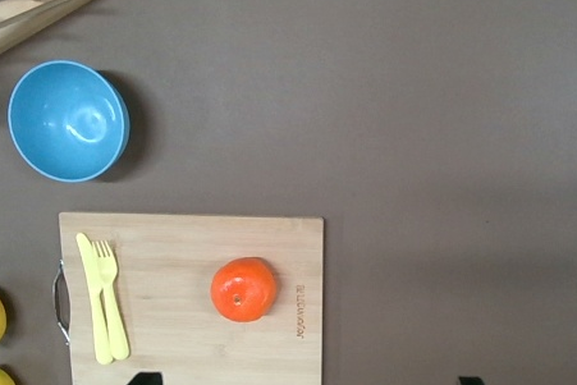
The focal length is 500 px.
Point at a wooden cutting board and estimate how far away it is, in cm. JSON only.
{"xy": [168, 255], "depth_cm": 61.7}
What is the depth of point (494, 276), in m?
0.619
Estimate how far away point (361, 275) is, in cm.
62.5
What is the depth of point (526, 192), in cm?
60.0
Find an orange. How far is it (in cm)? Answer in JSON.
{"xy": [242, 288], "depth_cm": 56.2}
